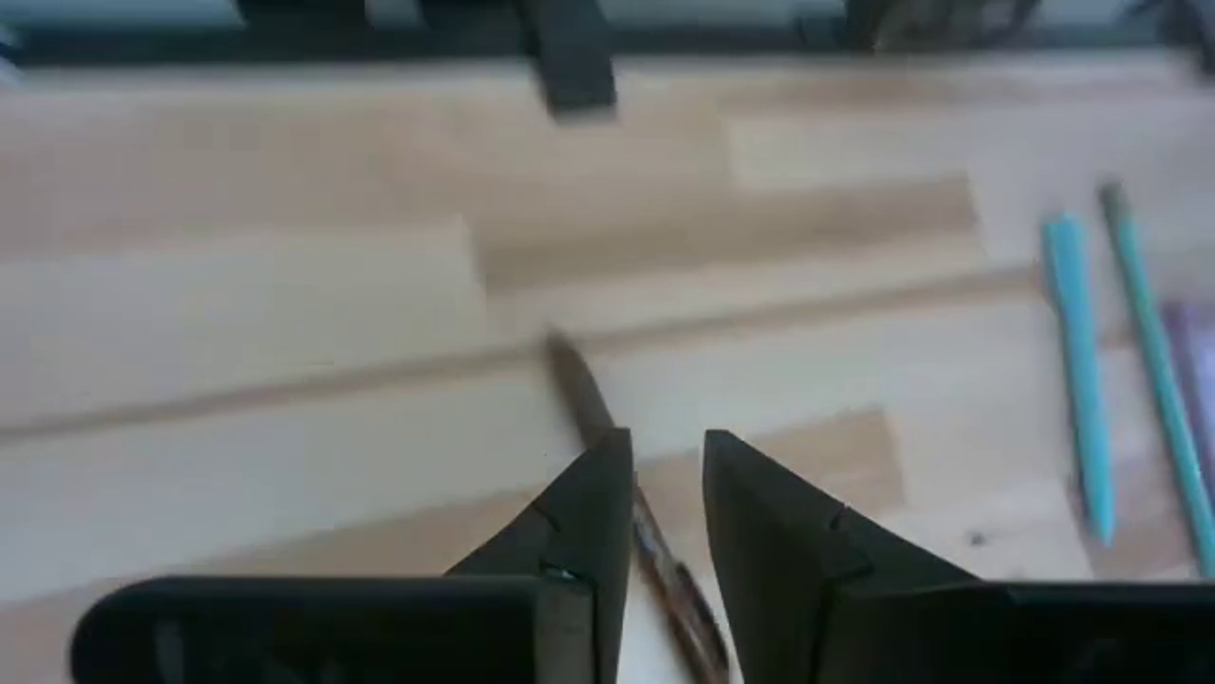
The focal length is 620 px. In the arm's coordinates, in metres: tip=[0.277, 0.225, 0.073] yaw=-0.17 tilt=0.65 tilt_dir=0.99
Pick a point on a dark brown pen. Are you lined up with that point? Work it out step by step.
Dark brown pen: at (583, 394)
Spot straight below the gripper: (556, 468)
Error right in the picture ≈ 0.007 m
Error up in the picture ≈ 0.024 m
Picture right, in the arm's axes = (cos(yaw), sin(yaw)) = (cos(-0.17), sin(-0.17)) = (0.986, -0.169)
Picture up, in the arm's axes = (-sin(yaw), cos(yaw)) = (0.169, 0.986)
Move = error right × picture right + error up × picture up = 0.007 × (0.986, -0.169) + 0.024 × (0.169, 0.986) = (0.011, 0.022) m
Target = tip + move = (0.277, 0.225) + (0.011, 0.022) = (0.288, 0.247) m
Distance to move = √(0.011² + 0.022²) = 0.025 m
Lined up (within 0.02 m)? 0.025 ≥ 0.02, so no
